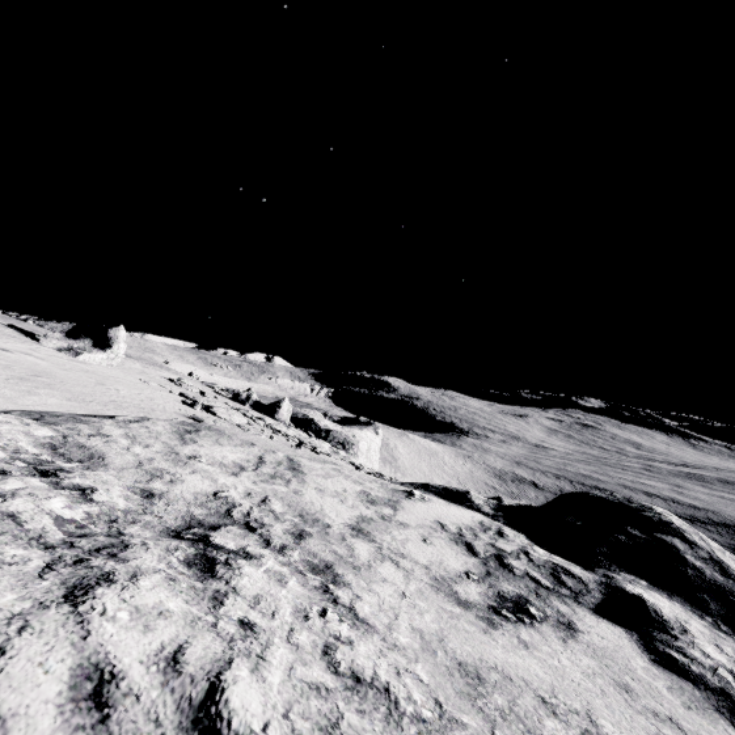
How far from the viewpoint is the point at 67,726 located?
8.57 feet

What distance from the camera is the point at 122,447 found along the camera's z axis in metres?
8.16

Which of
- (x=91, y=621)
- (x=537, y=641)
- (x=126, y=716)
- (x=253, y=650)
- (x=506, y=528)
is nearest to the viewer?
(x=126, y=716)

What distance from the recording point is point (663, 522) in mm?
11286

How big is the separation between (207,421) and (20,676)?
52.0ft

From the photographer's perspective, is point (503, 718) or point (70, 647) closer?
point (70, 647)

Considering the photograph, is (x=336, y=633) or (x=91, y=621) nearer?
(x=91, y=621)

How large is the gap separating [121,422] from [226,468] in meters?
3.04

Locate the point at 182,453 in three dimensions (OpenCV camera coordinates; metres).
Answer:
(-3.91, 1.87, 8.88)

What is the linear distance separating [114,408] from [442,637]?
1253cm

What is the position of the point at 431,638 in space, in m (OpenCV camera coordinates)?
(0.80, 3.41, 5.22)

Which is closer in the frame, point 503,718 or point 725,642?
point 503,718

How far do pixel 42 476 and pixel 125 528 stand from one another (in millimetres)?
1505

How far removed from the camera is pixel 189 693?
3131 millimetres

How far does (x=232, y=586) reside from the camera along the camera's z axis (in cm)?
458

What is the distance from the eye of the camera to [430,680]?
4434 mm

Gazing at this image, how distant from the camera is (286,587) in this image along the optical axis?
500 cm

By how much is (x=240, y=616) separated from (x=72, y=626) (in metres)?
1.51

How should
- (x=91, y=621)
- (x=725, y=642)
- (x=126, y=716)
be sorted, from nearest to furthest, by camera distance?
1. (x=126, y=716)
2. (x=91, y=621)
3. (x=725, y=642)

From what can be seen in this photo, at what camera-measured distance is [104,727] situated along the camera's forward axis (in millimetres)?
2709

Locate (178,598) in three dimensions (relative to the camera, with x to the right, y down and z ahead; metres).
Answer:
(-1.81, 2.23, 4.02)

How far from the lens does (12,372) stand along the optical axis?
12.5 metres

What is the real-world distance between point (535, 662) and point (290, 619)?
136 inches
